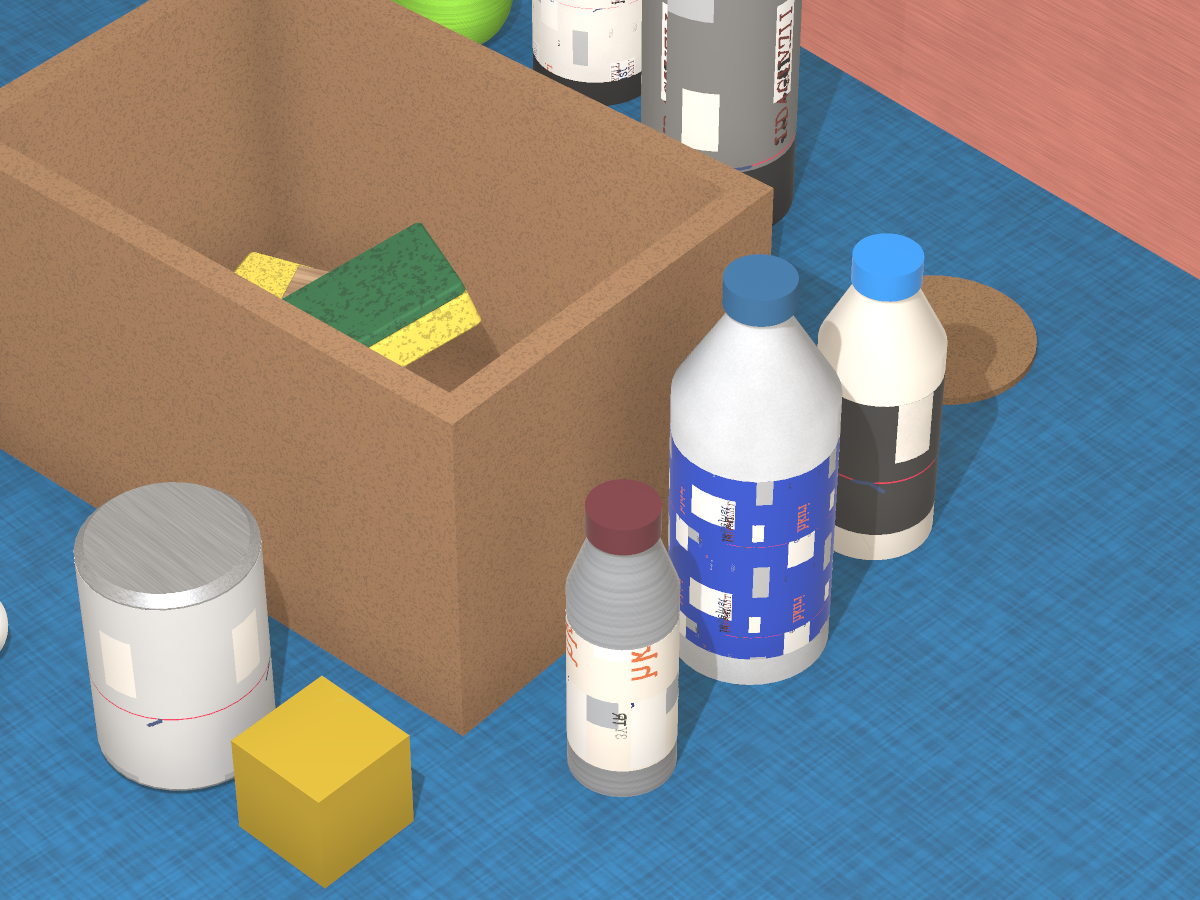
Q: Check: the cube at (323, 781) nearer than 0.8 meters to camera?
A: No.
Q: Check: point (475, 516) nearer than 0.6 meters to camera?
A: No.
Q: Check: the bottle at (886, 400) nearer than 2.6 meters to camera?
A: Yes.
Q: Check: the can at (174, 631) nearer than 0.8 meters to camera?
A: No.
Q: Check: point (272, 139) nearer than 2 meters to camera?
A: Yes.
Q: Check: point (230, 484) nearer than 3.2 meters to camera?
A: Yes.
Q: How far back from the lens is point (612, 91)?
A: 1.80 meters.
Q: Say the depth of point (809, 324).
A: 1.67 meters.
